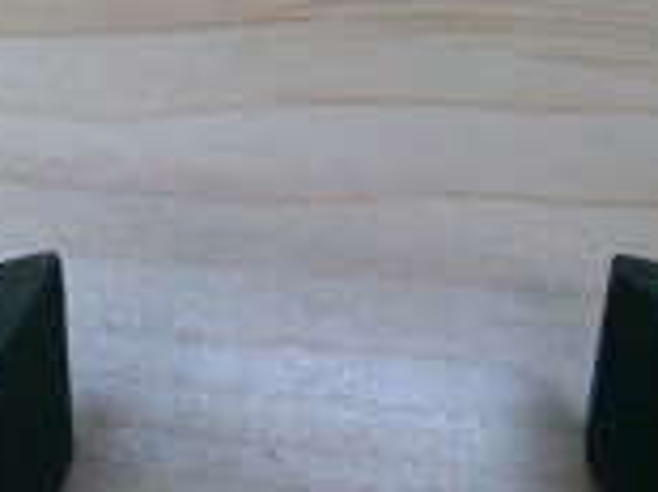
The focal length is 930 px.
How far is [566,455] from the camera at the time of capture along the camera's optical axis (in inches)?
4.22

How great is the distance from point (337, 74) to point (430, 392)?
0.165 ft

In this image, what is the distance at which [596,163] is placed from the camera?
0.426 ft

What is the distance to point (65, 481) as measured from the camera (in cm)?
10.1

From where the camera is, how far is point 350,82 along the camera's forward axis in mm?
134

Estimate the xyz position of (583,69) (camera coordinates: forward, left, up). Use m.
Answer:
(0.139, -0.037, 0.025)

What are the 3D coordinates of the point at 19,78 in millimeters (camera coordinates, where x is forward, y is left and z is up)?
(131, 45, 24)

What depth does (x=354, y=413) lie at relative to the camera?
108mm

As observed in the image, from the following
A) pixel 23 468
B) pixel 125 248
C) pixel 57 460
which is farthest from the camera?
pixel 125 248

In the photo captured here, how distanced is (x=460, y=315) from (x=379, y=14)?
0.169 feet

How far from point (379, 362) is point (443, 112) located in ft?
0.13

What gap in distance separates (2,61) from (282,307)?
0.187 feet

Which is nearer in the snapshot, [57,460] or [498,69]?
[57,460]

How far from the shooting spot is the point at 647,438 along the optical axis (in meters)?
0.08

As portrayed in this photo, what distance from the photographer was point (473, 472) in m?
0.10

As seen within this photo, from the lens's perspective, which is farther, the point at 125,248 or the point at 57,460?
the point at 125,248

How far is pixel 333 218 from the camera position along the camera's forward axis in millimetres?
122

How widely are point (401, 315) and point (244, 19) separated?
54mm

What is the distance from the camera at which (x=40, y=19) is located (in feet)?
0.45

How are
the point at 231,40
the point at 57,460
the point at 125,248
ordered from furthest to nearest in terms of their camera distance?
the point at 231,40
the point at 125,248
the point at 57,460

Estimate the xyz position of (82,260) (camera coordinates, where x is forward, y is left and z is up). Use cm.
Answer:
(11.6, 3.2, -0.2)
